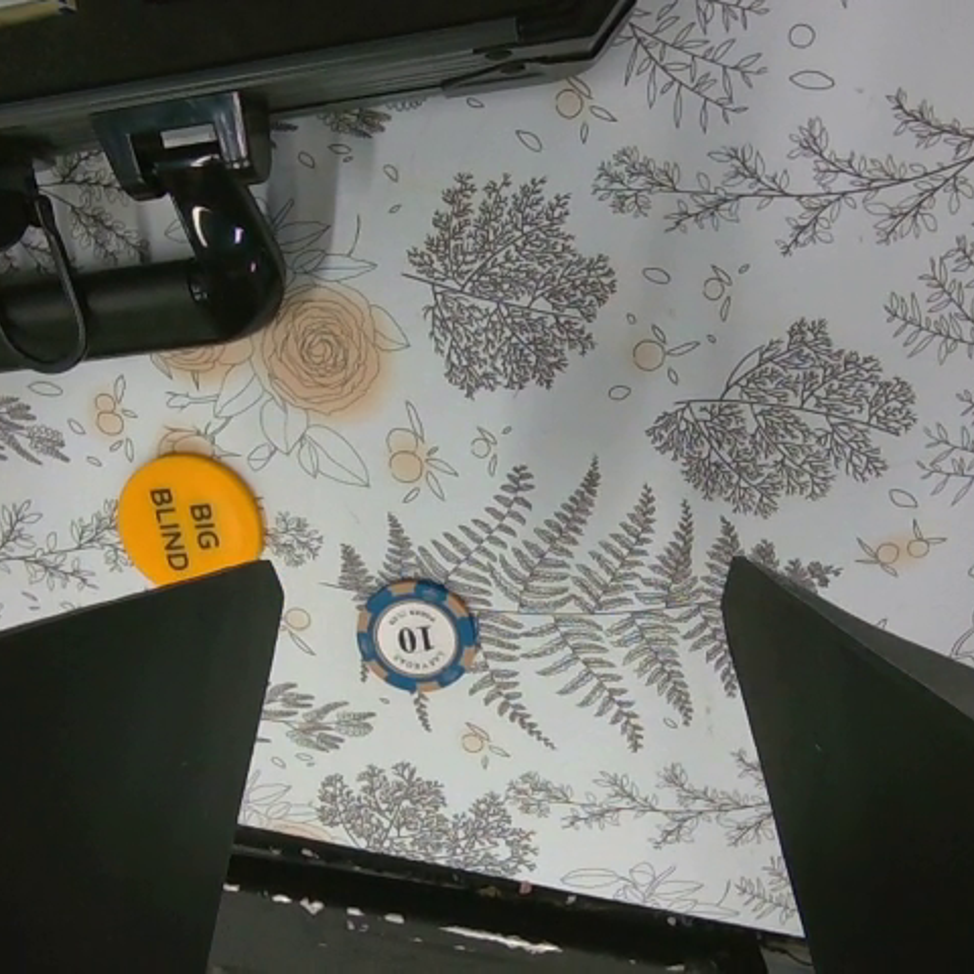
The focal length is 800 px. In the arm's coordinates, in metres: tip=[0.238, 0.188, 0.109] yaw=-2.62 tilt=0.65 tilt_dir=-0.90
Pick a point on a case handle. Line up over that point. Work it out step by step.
Case handle: at (67, 305)
Where the gripper would land: (536, 469)
Error right in the picture ≈ -0.128 m
Error up in the picture ≈ 0.050 m
Picture right, in the arm's axes = (cos(yaw), sin(yaw)) = (cos(-2.62), sin(-2.62)) = (-0.867, -0.498)
Picture up, in the arm's axes = (-sin(yaw), cos(yaw)) = (0.498, -0.867)
Move = error right × picture right + error up × picture up = -0.128 × (-0.867, -0.498) + 0.050 × (0.498, -0.867) = (0.136, 0.020) m
Goal = tip + move = (0.238, 0.188) + (0.136, 0.020) = (0.374, 0.208) m
Distance to move = √(0.136² + 0.020²) = 0.137 m
Lined up before moving (within 0.02 m)? 0.137 ≥ 0.02, so no
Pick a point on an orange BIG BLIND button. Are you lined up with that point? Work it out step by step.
Orange BIG BLIND button: at (191, 520)
Where the gripper would land: (536, 469)
Error right in the picture ≈ -0.111 m
Error up in the picture ≈ -0.019 m
Picture right, in the arm's axes = (cos(yaw), sin(yaw)) = (cos(-2.62), sin(-2.62)) = (-0.867, -0.498)
Picture up, in the arm's axes = (-sin(yaw), cos(yaw)) = (0.498, -0.867)
Move = error right × picture right + error up × picture up = -0.111 × (-0.867, -0.498) + (-0.019) × (0.498, -0.867) = (0.087, 0.072) m
Goal = tip + move = (0.238, 0.188) + (0.087, 0.072) = (0.325, 0.260) m
Distance to move = √(0.087² + 0.072²) = 0.113 m
Lined up (within 0.02 m)? 0.113 ≥ 0.02, so no
